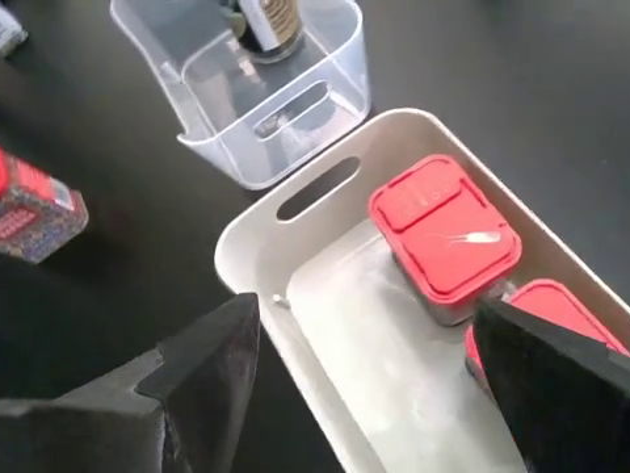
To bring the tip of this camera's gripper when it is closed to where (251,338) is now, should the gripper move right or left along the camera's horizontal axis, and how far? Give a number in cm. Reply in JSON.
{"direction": "left", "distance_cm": 2.8}

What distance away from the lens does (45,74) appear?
0.489m

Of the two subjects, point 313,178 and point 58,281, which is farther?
point 58,281

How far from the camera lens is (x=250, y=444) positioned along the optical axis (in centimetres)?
26.2

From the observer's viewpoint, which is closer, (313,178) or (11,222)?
(313,178)

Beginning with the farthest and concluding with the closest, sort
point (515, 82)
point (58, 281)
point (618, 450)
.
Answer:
point (58, 281) > point (515, 82) > point (618, 450)

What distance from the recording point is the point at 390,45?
347mm

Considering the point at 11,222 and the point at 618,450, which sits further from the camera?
the point at 11,222

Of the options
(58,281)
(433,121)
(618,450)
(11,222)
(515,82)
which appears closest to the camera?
(618,450)

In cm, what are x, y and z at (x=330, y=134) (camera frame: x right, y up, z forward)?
(1.2, 7.6, 31.9)

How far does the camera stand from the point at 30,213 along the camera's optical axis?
33.4cm

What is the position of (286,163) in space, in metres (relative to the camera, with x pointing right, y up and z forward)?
(-0.021, 0.054, 0.320)

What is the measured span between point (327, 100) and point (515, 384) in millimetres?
235

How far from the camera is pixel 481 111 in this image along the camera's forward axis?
0.299 m

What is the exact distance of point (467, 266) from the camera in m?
0.180

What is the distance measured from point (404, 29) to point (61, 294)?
0.361 metres

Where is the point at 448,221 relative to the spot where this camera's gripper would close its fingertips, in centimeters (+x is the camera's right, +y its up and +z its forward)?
(4.6, 2.7, 8.2)

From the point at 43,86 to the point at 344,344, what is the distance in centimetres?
45.2

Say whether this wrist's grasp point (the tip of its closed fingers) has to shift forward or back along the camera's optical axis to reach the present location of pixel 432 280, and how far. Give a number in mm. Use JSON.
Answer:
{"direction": "forward", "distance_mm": 75}

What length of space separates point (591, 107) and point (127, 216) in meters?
0.362

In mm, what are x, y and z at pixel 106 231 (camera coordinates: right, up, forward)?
(-178, 4, 368)

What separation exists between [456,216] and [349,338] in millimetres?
113

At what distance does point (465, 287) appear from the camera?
0.587 feet

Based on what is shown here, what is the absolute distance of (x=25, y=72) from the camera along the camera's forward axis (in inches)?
19.78

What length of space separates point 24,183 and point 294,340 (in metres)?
0.242

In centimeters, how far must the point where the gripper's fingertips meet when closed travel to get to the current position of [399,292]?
16.3

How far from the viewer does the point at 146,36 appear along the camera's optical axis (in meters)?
0.367
